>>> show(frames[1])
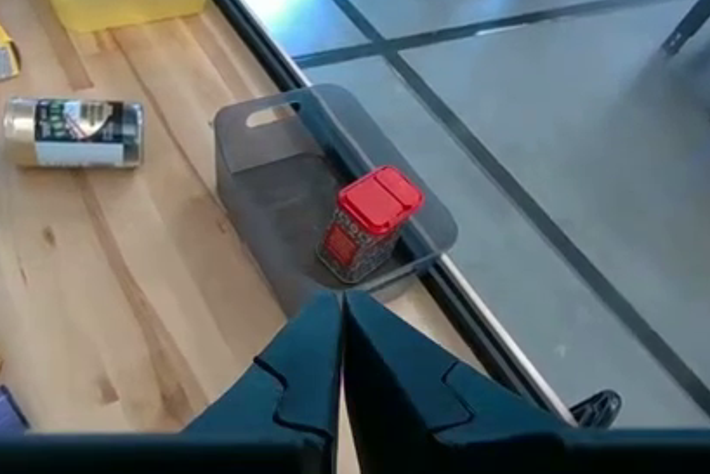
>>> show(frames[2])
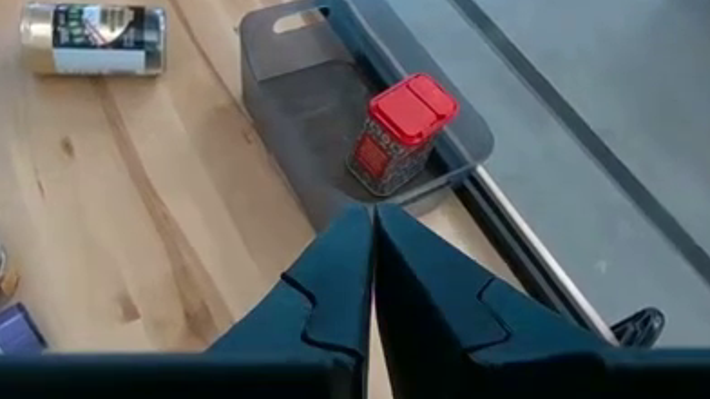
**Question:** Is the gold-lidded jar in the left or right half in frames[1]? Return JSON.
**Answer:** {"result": "left"}

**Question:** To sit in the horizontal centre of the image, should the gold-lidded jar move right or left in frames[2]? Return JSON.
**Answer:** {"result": "right"}

